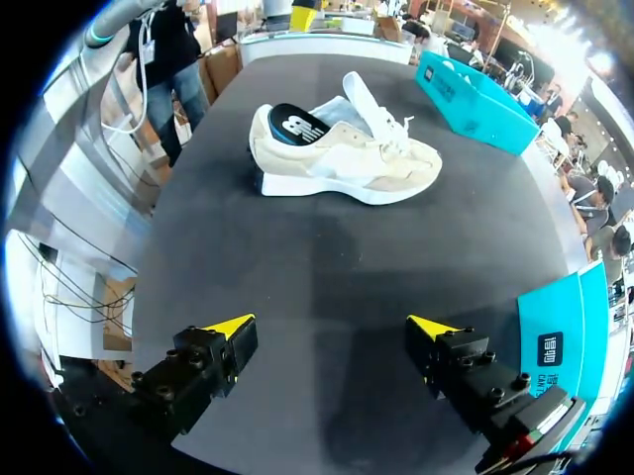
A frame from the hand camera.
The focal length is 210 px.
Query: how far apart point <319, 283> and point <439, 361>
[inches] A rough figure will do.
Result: 8 in
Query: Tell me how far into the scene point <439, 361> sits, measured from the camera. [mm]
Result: 69 mm
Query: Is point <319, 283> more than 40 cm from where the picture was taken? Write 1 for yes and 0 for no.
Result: 0
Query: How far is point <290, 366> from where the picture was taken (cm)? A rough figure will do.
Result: 21 cm
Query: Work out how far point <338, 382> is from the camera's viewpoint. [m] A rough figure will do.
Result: 0.20 m
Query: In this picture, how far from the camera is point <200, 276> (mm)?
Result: 243 mm
